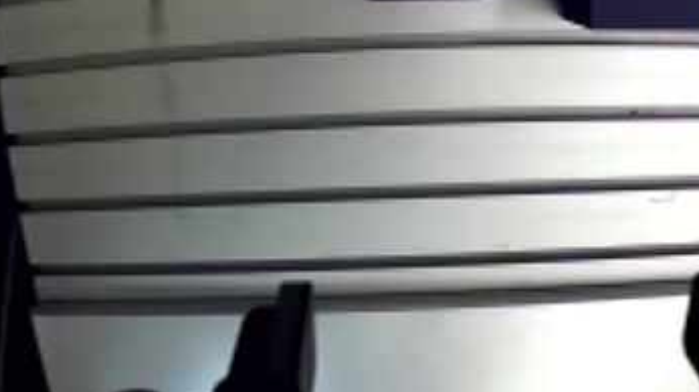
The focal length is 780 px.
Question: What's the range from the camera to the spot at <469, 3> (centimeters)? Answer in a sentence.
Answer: Relative to the camera, the spot at <469, 3> sits at a depth of 47.7 centimeters.

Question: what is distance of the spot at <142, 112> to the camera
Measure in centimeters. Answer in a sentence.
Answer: From the viewpoint of this photo, the spot at <142, 112> is 50.7 centimeters away.

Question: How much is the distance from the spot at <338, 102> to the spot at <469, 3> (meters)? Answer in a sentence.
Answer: The spot at <338, 102> and the spot at <469, 3> are 0.106 meters apart.

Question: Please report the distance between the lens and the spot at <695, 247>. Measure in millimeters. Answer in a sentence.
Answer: The spot at <695, 247> appears at a camera distance of 520 millimeters.

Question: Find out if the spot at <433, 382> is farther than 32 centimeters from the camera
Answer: Yes

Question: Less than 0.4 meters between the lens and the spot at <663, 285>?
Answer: No

